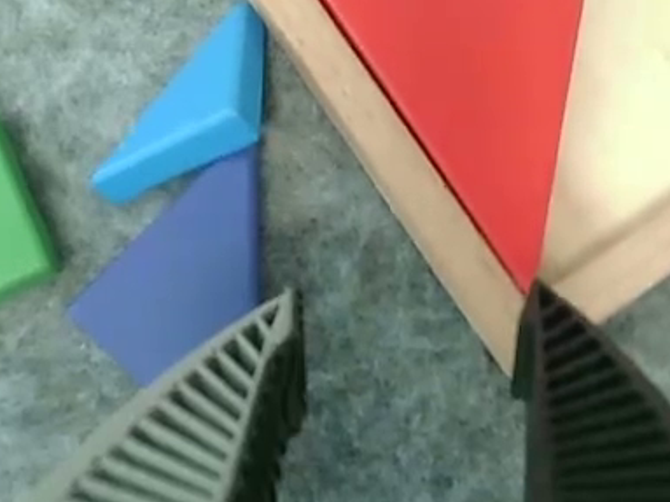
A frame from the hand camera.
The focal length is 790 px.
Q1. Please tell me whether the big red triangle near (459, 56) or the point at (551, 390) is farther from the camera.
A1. The big red triangle near (459, 56).

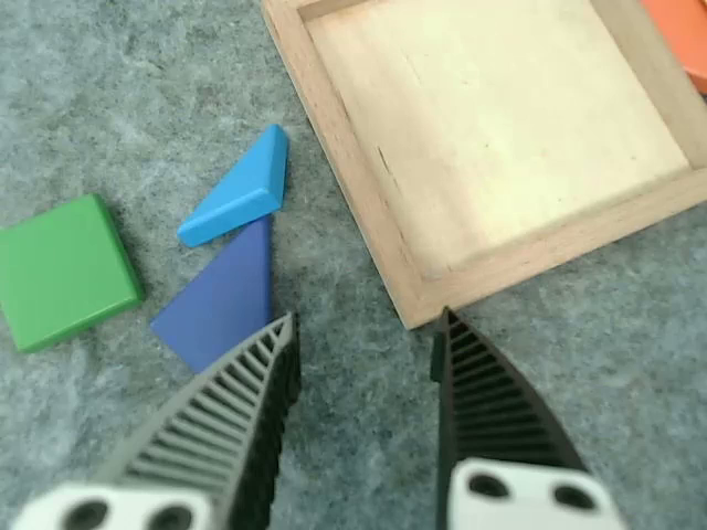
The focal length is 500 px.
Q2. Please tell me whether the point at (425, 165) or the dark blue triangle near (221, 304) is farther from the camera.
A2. The point at (425, 165).

